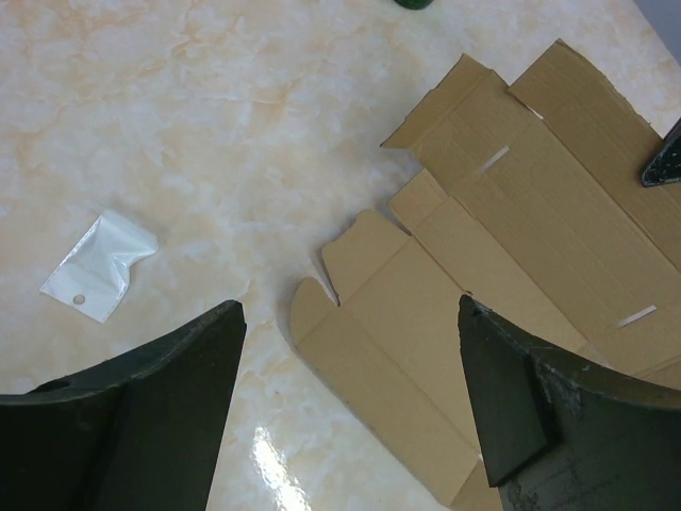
Question: Do you agree or disagree: the gripper isn't to the right of the small white packet near 90,281 in the wrist camera image.
a. agree
b. disagree
Answer: b

Question: Would the small white packet near 90,281 appear on the right or left if this photo were shown mirrored?
a. right
b. left
Answer: a

